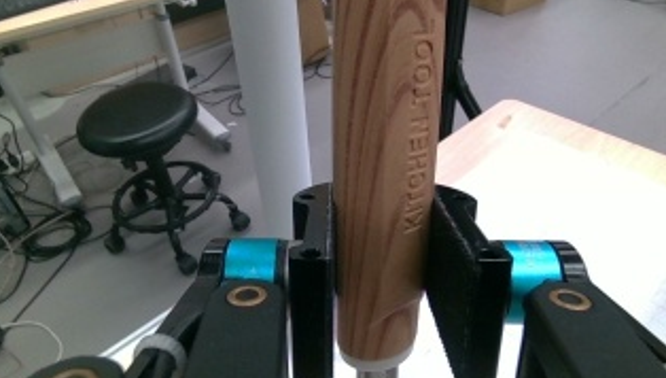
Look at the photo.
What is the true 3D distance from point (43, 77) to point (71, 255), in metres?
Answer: ~0.727 metres.
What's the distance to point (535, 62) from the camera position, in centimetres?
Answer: ~231.0 centimetres.
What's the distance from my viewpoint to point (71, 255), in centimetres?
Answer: ~142.9 centimetres.
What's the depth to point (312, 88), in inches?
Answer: ~87.0 inches.
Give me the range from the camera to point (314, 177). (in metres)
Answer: ~1.679 metres.
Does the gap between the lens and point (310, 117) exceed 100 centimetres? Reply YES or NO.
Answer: YES.
